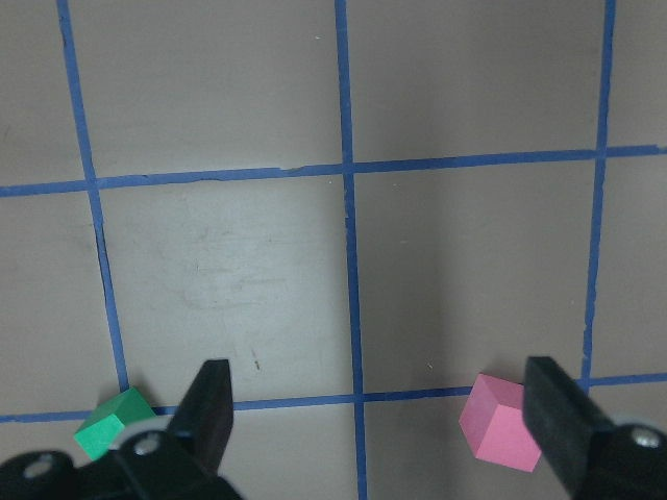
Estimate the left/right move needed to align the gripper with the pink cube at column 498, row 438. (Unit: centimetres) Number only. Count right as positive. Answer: 13
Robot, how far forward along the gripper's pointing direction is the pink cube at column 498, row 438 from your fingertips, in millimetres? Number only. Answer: 267
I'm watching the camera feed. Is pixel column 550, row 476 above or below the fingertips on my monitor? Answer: below
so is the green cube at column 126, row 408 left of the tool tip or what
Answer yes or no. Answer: yes
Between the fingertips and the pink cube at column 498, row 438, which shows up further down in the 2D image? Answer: the pink cube at column 498, row 438
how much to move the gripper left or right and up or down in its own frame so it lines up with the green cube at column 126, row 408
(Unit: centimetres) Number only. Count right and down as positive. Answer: [-23, 18]
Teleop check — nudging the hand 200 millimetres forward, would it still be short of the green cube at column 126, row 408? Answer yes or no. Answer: yes
